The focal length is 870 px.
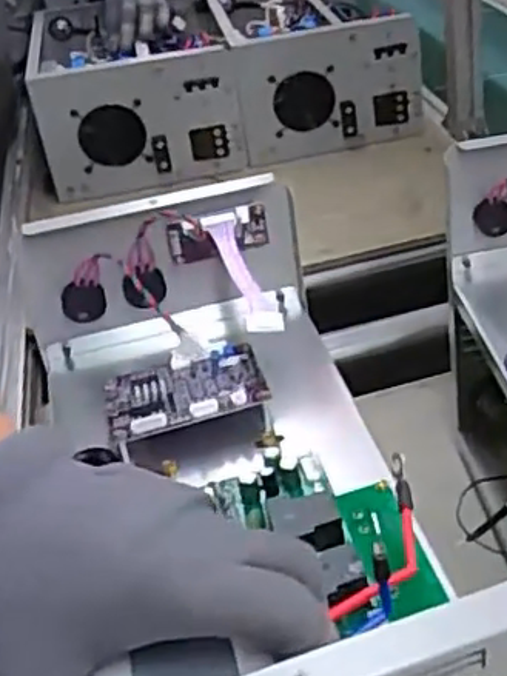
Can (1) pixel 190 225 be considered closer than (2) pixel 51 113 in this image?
Yes

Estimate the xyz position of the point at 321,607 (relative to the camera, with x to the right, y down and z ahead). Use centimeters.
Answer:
(2.4, 9.1, 30.9)

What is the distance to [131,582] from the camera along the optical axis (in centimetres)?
30.3

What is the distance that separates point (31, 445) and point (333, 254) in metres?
0.721

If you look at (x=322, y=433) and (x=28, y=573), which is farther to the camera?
(x=322, y=433)

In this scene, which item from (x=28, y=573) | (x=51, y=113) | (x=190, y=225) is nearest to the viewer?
(x=28, y=573)

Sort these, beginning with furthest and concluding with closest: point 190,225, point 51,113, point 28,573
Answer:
point 51,113 > point 190,225 > point 28,573

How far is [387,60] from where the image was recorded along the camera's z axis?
3.810 ft

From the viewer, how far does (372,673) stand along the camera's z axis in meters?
0.279

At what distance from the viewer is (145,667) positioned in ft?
1.037

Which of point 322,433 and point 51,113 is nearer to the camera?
point 322,433

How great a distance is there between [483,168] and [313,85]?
629mm

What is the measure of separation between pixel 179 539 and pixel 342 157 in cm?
98.5

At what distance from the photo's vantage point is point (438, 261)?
3.306 ft

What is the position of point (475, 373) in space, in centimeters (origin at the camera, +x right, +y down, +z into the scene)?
(17.7, 2.8, 68.4)

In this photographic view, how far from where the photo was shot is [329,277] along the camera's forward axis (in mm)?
1019

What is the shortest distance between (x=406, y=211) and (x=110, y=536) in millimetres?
890

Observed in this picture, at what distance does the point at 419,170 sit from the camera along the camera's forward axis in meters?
1.151

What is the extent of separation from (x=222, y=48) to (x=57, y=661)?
93.8cm

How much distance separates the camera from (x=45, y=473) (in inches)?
12.79

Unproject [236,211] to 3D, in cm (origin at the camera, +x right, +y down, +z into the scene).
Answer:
(-1.0, -8.3, 56.4)

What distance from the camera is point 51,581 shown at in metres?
0.303

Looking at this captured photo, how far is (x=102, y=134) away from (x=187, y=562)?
3.100 ft
